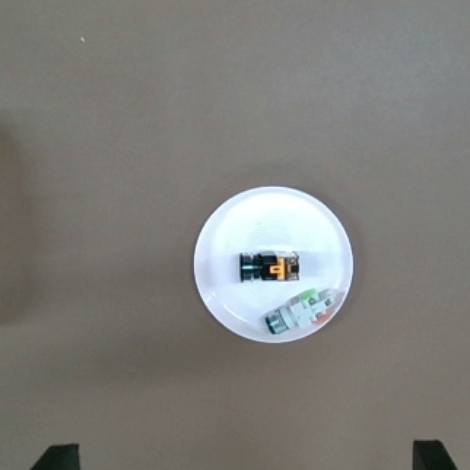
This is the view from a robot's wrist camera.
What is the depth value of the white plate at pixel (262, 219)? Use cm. 66.2 cm
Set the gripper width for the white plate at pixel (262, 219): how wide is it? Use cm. 18.4 cm
